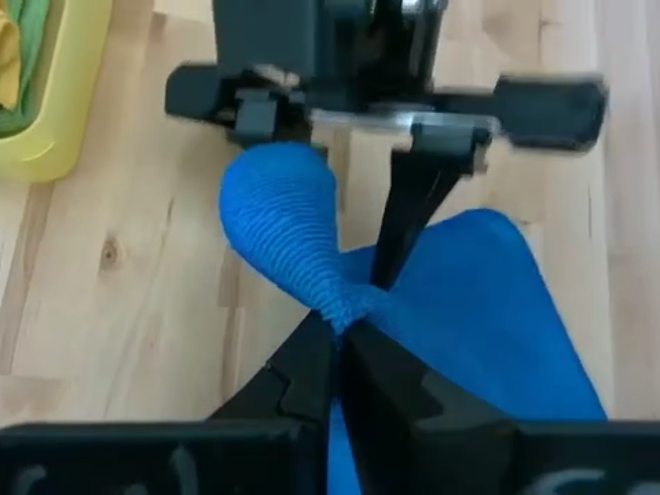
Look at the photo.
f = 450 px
the blue towel at (333, 294) distance from lens - 98 millimetres
depth order the spot at pixel (178, 147) vs the spot at pixel (644, 132) - farther - The spot at pixel (644, 132)
camera depth of the spot at pixel (480, 70) - 309 millimetres
depth order the spot at pixel (15, 180) vs the spot at pixel (318, 257) - farther - The spot at pixel (15, 180)
the blue towel at (333, 294) to the spot at pixel (480, 70) dist - 267 millimetres
the spot at pixel (479, 417) distance to camera - 59 millimetres
